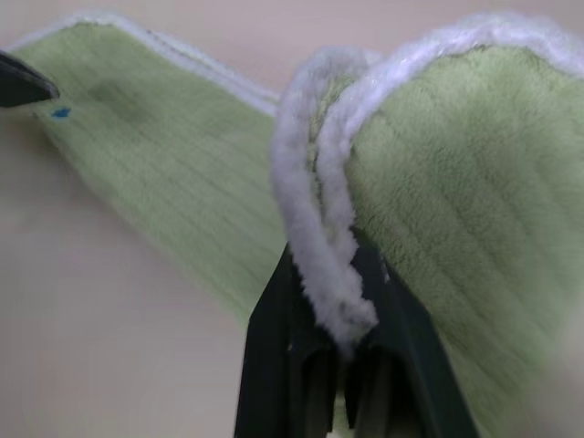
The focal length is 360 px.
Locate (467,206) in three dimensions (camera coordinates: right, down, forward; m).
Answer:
(0.048, -0.003, 0.095)

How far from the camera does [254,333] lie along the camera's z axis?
6.0cm

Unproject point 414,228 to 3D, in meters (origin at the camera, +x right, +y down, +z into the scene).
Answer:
(0.032, 0.003, 0.091)

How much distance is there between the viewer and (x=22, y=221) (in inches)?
7.20

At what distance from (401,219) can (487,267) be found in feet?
0.09

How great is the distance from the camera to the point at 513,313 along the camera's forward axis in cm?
9.3

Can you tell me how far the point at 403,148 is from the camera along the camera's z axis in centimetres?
9.1

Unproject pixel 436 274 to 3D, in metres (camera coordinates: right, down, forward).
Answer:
(0.038, 0.014, 0.091)

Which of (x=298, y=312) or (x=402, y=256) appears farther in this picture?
(x=402, y=256)

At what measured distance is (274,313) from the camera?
0.06 metres

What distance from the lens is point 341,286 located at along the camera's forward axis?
61 millimetres

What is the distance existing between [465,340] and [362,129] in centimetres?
5.8

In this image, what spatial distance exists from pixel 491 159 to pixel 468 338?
0.156 feet

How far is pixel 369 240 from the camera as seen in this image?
0.07 meters

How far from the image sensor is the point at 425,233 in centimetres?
9.2

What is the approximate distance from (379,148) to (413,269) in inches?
1.24

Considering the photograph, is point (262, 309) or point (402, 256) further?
point (402, 256)

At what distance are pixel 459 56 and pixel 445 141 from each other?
24 mm

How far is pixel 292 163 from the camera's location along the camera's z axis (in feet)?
0.22

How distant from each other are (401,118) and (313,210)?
4.3cm

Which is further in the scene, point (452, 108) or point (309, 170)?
point (452, 108)
